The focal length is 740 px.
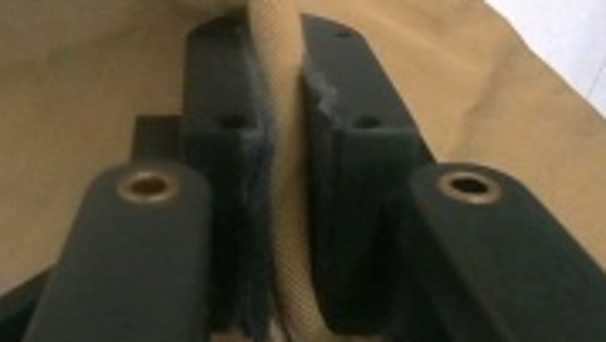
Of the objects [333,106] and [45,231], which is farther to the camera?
[45,231]

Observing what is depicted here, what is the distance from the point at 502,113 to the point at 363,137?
0.19m

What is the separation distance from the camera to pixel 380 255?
93 millimetres

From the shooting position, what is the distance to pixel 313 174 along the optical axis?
0.316 ft

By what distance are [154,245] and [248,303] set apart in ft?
0.10

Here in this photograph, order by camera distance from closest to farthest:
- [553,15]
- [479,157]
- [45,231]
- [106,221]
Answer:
[106,221], [45,231], [479,157], [553,15]

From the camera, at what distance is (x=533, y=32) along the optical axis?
0.30 m

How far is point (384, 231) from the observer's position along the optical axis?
0.301 ft

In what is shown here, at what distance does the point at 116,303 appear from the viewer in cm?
6.3

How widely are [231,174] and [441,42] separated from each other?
0.19m

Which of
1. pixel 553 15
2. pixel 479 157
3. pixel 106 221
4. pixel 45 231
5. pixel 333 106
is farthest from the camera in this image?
pixel 553 15

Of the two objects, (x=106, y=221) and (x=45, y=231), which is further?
(x=45, y=231)

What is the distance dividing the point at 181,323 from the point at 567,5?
0.30m

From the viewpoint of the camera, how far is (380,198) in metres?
0.09

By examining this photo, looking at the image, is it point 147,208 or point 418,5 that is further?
point 418,5

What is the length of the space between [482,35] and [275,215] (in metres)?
0.20

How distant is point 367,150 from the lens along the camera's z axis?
89 millimetres

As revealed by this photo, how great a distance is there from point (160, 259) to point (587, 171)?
23.5 cm

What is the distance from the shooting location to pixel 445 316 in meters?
0.07

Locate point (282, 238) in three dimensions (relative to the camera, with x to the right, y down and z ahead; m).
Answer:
(-0.003, 0.009, 0.098)

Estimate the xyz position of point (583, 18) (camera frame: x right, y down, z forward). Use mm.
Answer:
(117, -64, 322)

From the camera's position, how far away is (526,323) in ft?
0.21

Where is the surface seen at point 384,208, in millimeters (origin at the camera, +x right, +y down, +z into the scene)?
(9, 4, 91)
